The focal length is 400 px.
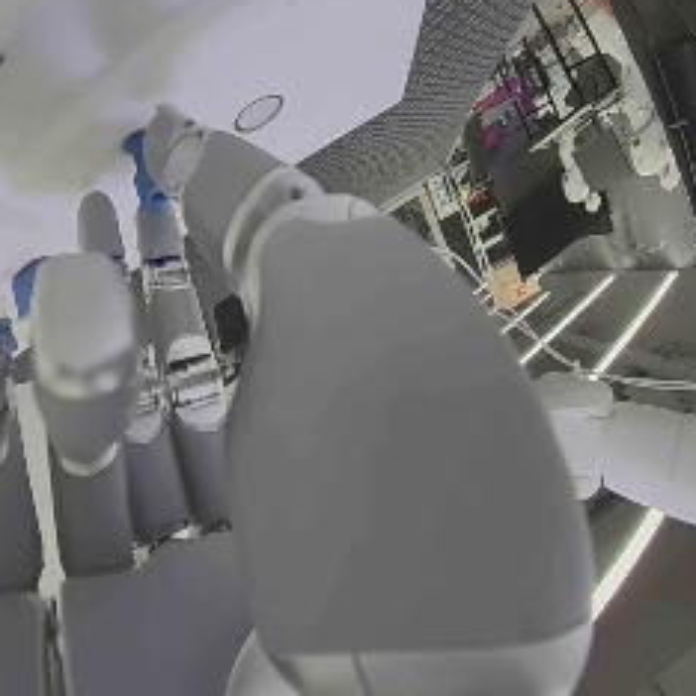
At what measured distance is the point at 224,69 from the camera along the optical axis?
0.112 metres

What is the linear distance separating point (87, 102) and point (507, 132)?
8.684ft

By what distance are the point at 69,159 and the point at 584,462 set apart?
527 millimetres

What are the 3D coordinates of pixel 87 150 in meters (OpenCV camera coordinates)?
(-0.084, -0.051, 0.105)

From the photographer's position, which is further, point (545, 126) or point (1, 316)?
point (545, 126)

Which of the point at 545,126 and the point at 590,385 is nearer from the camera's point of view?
the point at 590,385

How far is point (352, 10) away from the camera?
125 millimetres

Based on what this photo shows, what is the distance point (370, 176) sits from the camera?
1.311ft

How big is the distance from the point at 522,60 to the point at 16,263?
269.9 cm

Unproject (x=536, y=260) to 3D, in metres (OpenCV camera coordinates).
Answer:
(1.482, -0.506, 2.947)

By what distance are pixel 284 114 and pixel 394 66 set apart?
2.69 inches

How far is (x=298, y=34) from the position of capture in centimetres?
12.0

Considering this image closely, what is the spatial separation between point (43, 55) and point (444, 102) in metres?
0.301

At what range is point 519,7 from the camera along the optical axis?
0.197 m

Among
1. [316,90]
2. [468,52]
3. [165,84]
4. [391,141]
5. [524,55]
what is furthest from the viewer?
[524,55]

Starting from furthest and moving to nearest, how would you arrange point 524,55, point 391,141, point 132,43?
point 524,55 → point 391,141 → point 132,43

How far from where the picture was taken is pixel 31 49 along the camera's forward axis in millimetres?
60

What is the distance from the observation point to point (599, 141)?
2.146 metres

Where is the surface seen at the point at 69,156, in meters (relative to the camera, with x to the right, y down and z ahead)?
(-0.089, -0.049, 0.102)

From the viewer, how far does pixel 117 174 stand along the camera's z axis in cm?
12.8

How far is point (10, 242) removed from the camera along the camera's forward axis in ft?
0.391

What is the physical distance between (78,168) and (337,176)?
24.8 centimetres

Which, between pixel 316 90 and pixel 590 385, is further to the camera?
pixel 590 385
